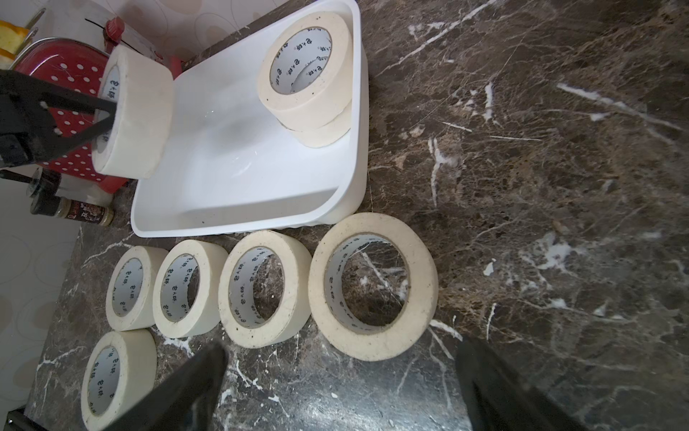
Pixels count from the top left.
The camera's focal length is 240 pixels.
What lateral correction lines the TCP up with the art tape roll at pixel 252,331, in cm? Roughly is fine. Left: 10 centimetres
What is the current distance between the fingertips and the shallow white plastic box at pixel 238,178, in cm? Roughly is fine. About 33 centimetres
Suppose you drive the end effector forward by 20 centimetres. Would you still come up short of the art tape roll at pixel 252,331? Answer yes or no. No
